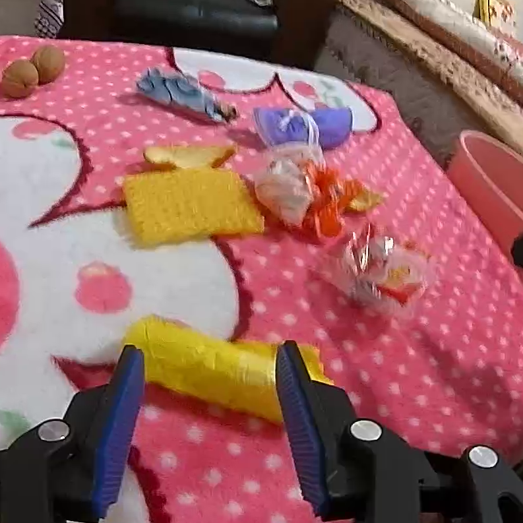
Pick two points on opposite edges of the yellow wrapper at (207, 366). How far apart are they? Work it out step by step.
Real size ~ 2.6 cm
Endpoints: (197, 398), (216, 338)
Size in the image = sqrt((216 - 197)**2 + (398 - 338)**2) = 63 px
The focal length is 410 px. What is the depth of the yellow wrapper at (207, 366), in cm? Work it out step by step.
Depth = focal length * real size / size in the image = 410 * 2.6 / 63 = 16.9 cm
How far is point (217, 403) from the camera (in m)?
0.164
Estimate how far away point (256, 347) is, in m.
0.181
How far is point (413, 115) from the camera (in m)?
0.917
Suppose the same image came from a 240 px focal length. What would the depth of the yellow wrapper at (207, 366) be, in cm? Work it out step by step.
Depth = focal length * real size / size in the image = 240 * 2.6 / 63 = 9.9 cm
